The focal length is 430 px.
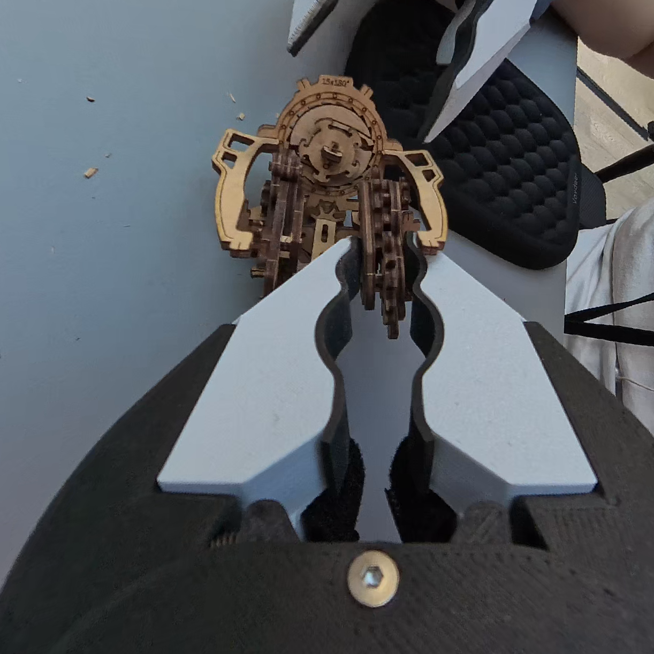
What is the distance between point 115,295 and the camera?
15.8cm

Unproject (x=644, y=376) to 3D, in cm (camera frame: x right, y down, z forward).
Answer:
(22.9, 3.4, 28.4)

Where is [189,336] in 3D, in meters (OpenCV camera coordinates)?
(-0.048, 0.001, 0.168)

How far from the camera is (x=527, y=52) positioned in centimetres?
28.6

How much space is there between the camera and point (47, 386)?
14.9cm

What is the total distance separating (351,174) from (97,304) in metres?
0.096

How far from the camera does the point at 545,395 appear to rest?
0.245 ft

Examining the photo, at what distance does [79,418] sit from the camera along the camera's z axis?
15.2 centimetres

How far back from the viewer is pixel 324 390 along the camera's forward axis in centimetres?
8.2

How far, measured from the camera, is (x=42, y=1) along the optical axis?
15.4cm

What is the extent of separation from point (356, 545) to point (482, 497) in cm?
2.2

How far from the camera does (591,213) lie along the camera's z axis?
52.0 cm

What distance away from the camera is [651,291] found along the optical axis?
11.60 inches

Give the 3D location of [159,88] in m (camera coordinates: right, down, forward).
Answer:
(-0.063, -0.095, 0.169)
